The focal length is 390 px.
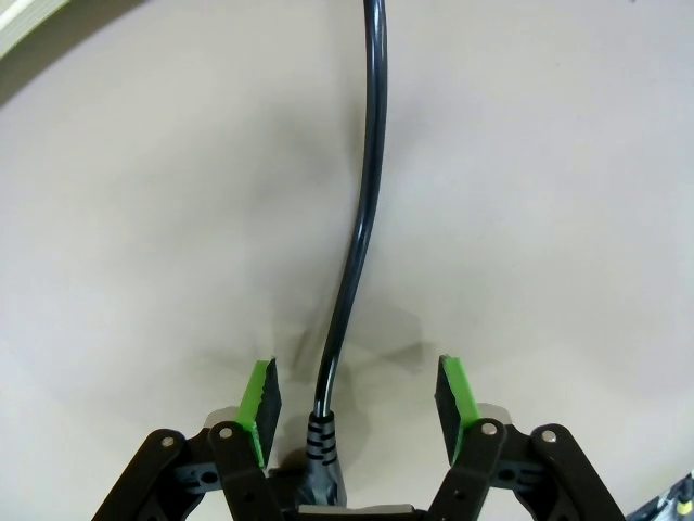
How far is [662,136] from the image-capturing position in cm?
14.1

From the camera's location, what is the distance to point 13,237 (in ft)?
0.475

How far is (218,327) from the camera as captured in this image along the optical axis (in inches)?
6.27

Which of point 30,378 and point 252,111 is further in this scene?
point 30,378

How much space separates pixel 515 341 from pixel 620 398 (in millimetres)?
91

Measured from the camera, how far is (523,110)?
5.47 inches

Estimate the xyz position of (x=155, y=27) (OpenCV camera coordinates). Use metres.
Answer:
(-0.077, -0.098, 0.125)

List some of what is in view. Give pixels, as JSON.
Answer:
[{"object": "thin black power cable", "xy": [363, 217]}]

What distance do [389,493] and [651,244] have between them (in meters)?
0.187

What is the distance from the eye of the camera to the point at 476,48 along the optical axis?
13.2 cm

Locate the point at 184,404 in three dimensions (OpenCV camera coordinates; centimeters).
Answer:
(-7.7, 6.4, 16.9)

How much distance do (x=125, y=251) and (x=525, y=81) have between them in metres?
0.180

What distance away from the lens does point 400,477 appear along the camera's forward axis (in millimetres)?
184

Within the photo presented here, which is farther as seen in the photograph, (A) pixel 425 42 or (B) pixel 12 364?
(B) pixel 12 364

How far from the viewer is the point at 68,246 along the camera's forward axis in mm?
148

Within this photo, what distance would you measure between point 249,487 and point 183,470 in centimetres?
2.4

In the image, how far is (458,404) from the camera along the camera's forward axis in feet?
0.350

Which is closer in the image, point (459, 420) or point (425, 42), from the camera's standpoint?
point (459, 420)
